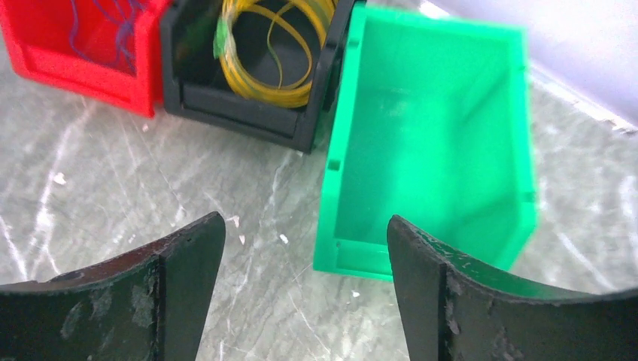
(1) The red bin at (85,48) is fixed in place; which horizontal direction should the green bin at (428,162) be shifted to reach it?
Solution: Left.
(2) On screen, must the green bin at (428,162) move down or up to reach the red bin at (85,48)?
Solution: Up.
